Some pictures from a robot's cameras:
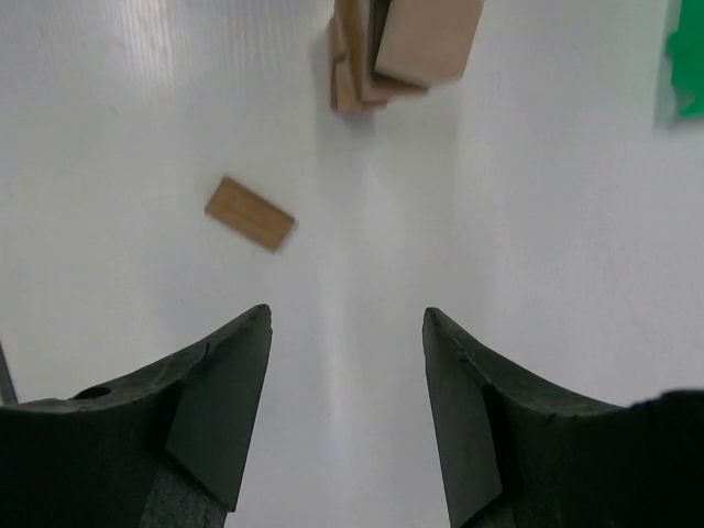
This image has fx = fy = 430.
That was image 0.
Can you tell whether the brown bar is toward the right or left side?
left

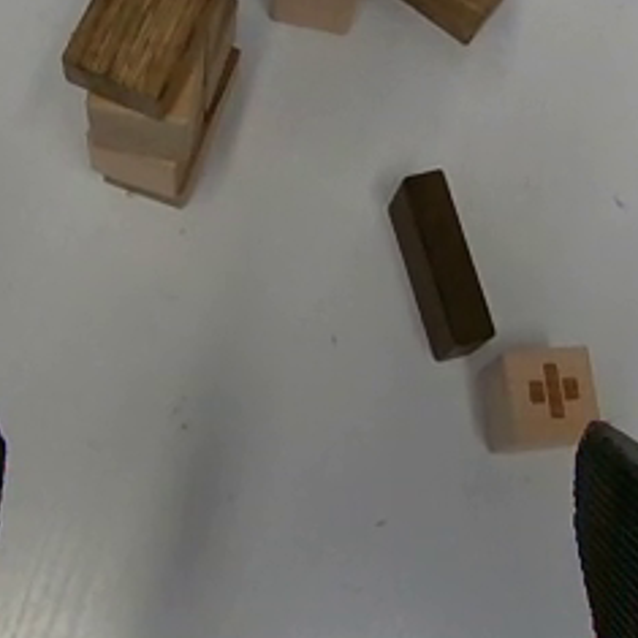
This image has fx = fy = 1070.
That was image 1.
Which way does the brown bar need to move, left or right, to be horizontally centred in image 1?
left

